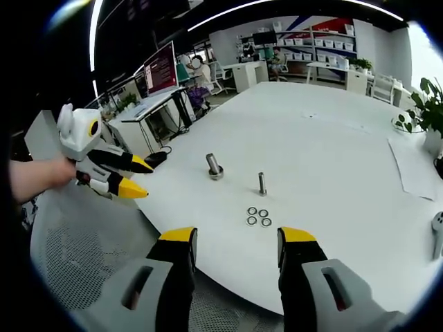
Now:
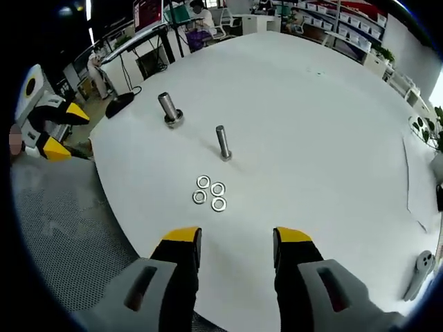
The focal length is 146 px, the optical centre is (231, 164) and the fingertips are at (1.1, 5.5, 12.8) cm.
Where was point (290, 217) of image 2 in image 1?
[320, 224]
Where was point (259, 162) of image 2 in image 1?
[287, 193]
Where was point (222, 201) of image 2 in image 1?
[268, 220]
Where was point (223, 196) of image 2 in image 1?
[268, 217]
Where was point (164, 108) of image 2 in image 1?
[210, 165]
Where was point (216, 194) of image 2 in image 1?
[262, 217]
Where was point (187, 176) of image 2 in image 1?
[238, 209]
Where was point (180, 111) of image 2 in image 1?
[221, 167]
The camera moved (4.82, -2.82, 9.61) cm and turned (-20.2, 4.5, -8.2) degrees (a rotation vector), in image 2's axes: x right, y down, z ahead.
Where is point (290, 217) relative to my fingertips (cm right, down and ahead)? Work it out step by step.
Match in image 1: (320, 224)
Lens distortion: too large to triangulate
Depth ≈ 16.0 cm
Right of the camera ≈ 7.1 cm
Down from the camera ≈ 6.4 cm
Offset = (right, down, depth) - fingertips = (7.1, 6.4, 16.0) - (1.1, 5.5, 12.8) = (6.0, 0.9, 3.2) cm
Would closing now pinch that exact spot? no
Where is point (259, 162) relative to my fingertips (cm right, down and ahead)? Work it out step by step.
Match in image 1: (287, 193)
Lens distortion: too large to triangulate
Depth ≈ 19.9 cm
Right of the camera = (x - centre x) * depth / focal length = (259 - 231) * 19.9 / 146 = 3.8 cm
Down from the camera = (y - centre y) * depth / focal length = (162 - 164) * 19.9 / 146 = -0.3 cm
Offset = (right, down, depth) - fingertips = (3.8, -0.3, 19.9) - (1.1, 5.5, 12.8) = (2.7, -5.8, 7.1) cm
Would closing now pinch that exact spot? no
